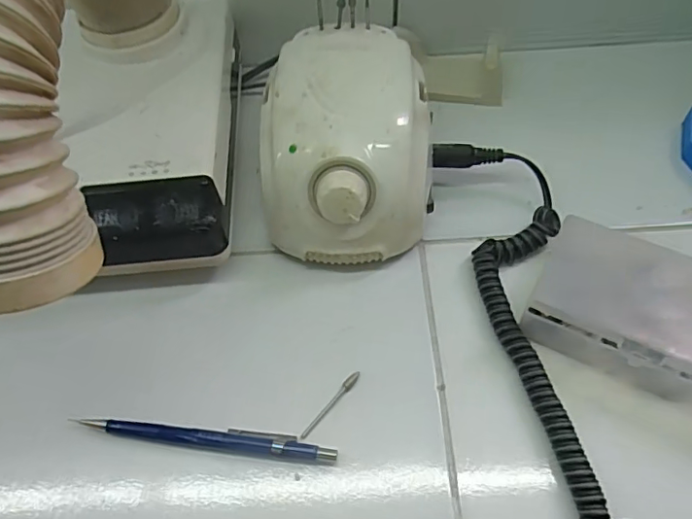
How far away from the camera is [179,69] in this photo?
354 millimetres

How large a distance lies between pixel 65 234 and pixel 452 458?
0.206m

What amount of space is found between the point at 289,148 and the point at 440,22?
0.601 m

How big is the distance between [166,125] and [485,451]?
0.834 feet

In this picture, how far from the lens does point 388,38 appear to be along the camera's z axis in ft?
1.133

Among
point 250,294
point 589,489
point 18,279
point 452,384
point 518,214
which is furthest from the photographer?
point 518,214

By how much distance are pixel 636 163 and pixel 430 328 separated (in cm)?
33.0

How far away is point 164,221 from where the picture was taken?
0.301m

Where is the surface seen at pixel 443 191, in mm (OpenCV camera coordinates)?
(65, -45, 367)

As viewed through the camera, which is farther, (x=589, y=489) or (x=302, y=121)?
(x=302, y=121)

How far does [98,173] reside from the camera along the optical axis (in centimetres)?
29.9

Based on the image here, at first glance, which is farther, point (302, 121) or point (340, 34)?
point (340, 34)

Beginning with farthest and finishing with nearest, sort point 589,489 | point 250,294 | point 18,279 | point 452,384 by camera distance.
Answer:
point 250,294, point 452,384, point 589,489, point 18,279

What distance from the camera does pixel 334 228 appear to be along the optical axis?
0.314 metres

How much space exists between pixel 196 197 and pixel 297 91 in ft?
0.276

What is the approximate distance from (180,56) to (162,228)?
12.8 centimetres

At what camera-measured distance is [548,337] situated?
303 millimetres

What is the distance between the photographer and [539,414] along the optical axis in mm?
280

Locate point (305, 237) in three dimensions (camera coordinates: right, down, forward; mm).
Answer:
(-24, -13, 323)

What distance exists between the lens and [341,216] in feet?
0.979

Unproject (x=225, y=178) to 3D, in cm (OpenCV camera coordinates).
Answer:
(-7.3, -4.9, 33.4)

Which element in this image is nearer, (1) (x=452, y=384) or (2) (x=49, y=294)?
(2) (x=49, y=294)

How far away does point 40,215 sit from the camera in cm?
20.2
